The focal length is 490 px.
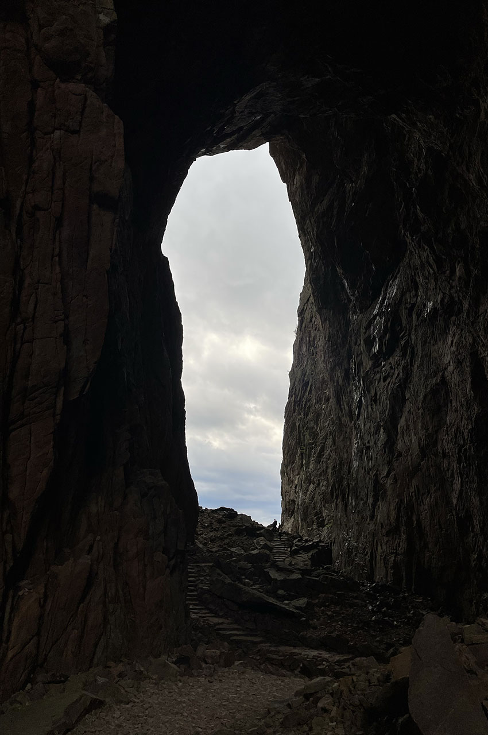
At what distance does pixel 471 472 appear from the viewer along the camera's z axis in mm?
13578

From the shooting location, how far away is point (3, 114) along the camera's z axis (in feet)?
32.0

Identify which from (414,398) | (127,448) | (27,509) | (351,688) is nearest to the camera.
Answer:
(351,688)

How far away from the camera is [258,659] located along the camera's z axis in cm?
1137

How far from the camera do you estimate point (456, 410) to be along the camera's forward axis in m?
14.6

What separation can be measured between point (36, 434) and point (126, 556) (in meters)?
3.88

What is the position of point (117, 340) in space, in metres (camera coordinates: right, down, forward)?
(-3.32, -0.70, 12.88)

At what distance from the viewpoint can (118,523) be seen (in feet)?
38.7

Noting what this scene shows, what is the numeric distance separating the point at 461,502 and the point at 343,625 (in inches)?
193

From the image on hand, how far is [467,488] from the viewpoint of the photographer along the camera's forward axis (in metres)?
13.8

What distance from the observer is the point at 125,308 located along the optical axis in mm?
14000

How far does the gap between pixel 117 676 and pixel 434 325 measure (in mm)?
13251

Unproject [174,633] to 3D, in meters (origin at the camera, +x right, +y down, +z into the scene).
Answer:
(-1.62, 6.21, 11.47)

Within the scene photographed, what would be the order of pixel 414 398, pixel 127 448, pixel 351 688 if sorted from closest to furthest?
pixel 351 688, pixel 127 448, pixel 414 398

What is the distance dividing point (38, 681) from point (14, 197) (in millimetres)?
9097

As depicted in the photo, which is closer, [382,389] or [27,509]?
[27,509]

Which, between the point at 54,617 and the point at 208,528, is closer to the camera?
the point at 54,617

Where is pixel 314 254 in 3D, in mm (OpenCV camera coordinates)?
(3654, -5843, 25312)

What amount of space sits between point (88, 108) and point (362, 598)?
16119mm

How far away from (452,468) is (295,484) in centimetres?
1984

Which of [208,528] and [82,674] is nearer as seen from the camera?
[82,674]

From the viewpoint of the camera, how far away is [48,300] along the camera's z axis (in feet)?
32.6

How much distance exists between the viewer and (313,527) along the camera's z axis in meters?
27.9
